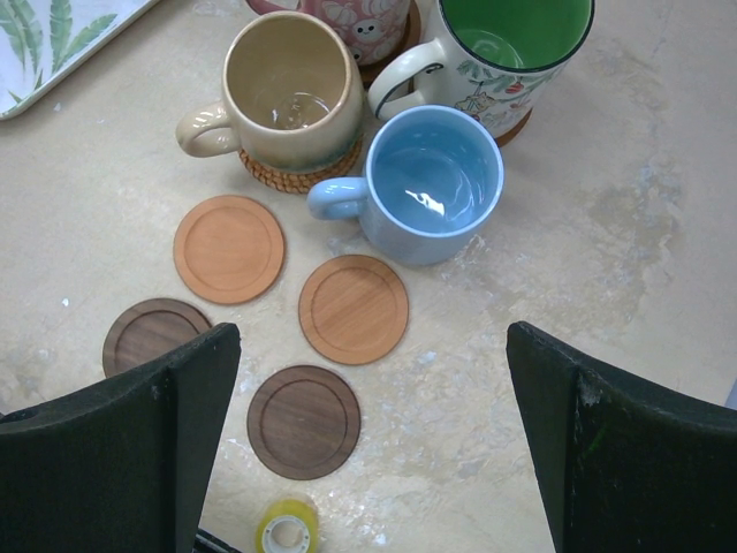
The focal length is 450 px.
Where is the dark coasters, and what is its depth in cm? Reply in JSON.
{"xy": [303, 421], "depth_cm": 36.1}
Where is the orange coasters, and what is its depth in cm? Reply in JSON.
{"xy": [228, 248], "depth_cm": 37.0}
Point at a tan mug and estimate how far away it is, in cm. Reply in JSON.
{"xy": [290, 75], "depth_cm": 35.0}
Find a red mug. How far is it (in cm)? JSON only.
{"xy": [346, 23], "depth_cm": 32.4}
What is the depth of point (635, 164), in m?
0.40
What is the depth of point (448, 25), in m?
0.27
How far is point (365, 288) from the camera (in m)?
0.37
